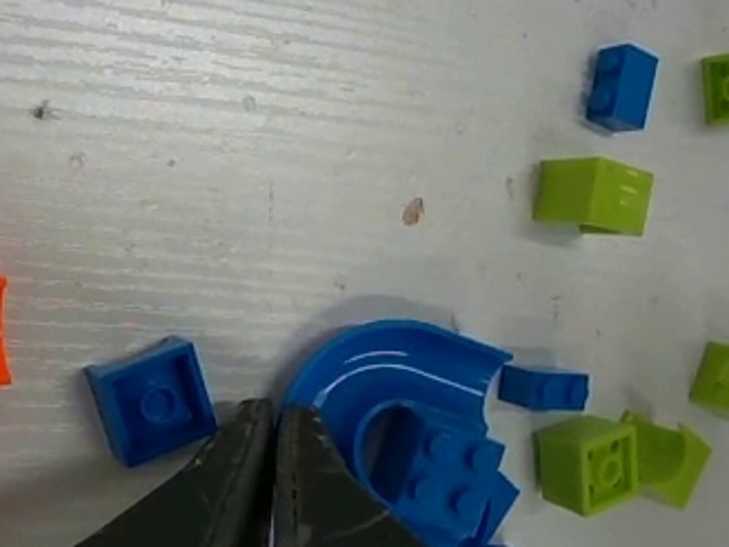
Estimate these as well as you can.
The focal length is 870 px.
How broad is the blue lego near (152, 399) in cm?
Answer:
1.7 cm
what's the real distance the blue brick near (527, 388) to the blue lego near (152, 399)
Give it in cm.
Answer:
7.9 cm
